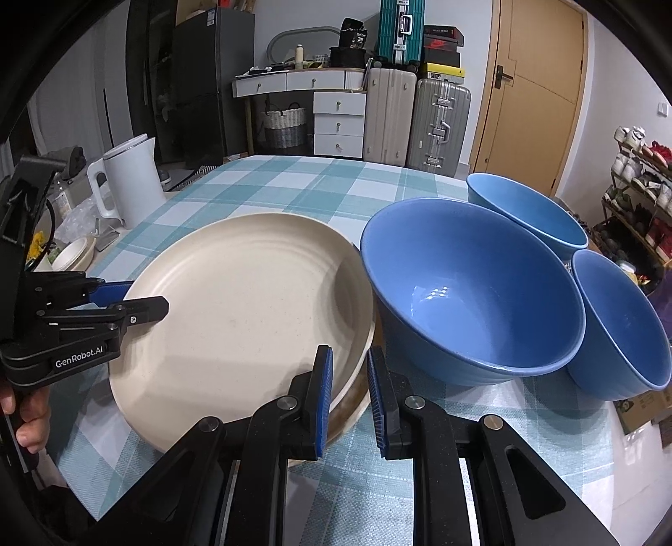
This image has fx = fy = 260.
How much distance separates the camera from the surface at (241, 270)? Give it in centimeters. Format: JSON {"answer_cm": 21.0}
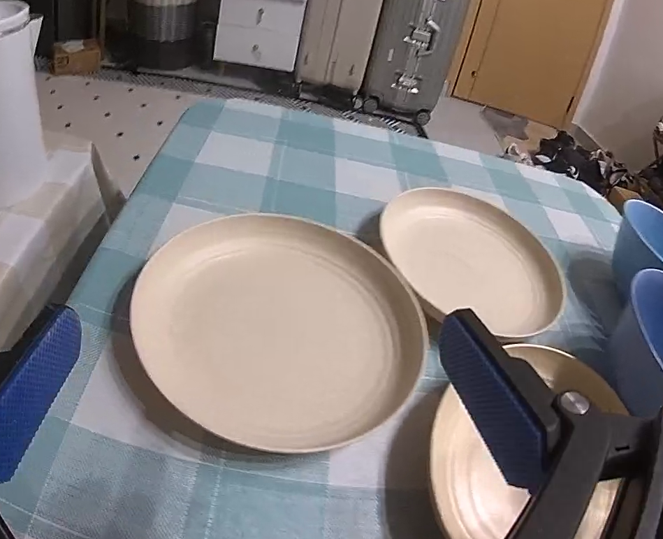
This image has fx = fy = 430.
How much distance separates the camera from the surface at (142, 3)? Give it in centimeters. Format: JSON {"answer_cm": 164.6}
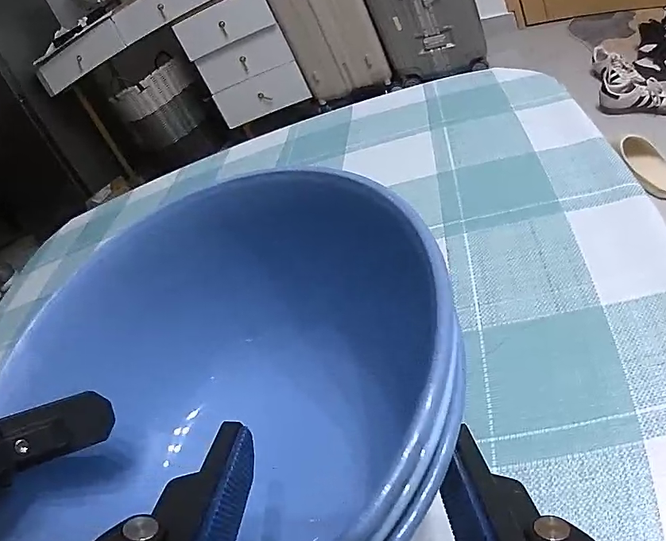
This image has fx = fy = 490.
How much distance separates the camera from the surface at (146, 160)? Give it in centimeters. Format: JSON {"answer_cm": 224.0}
